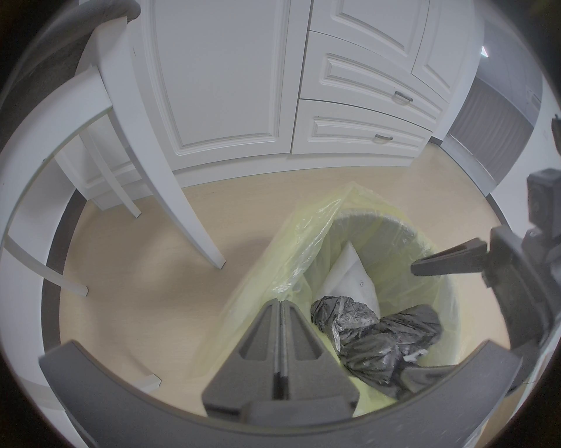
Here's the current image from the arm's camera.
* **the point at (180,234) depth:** 380 millimetres
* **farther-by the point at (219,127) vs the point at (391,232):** 199 millimetres
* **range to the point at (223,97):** 283 millimetres
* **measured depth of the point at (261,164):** 500 millimetres
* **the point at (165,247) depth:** 353 millimetres
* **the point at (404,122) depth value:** 438 millimetres
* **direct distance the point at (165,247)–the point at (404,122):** 964 millimetres
